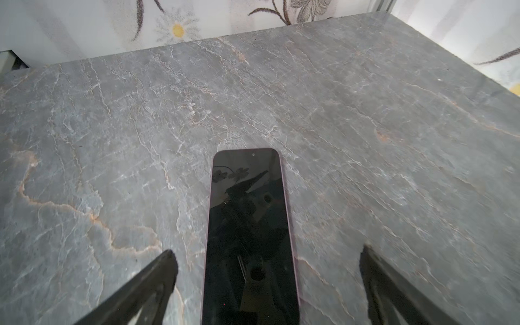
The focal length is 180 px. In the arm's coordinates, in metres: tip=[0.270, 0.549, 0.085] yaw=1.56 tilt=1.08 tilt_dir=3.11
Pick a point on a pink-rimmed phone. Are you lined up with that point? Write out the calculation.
Pink-rimmed phone: pixel (250, 239)
Going straight down, the gripper lands at: (261, 273)
Gap right in the image ≈ -0.010 m
Gap up in the image ≈ 0.024 m
Image right, in the arm's axes = (cos(yaw), sin(yaw)) = (cos(1.56), sin(1.56)) = (0.011, 1.000)
Image up, in the arm's axes = (-sin(yaw), cos(yaw)) = (-1.000, 0.011)
Move = gap right · image right + gap up · image up = -0.010 · (0.011, 1.000) + 0.024 · (-1.000, 0.011) = (-0.024, -0.010) m
Goal = tip + move = (0.270, 0.549) + (-0.024, -0.010) = (0.246, 0.539) m
Length of the move = √((-0.024)² + (-0.010)²) = 0.026 m
Lined up (within 0.02 m)? 0.026 ≥ 0.02, so no
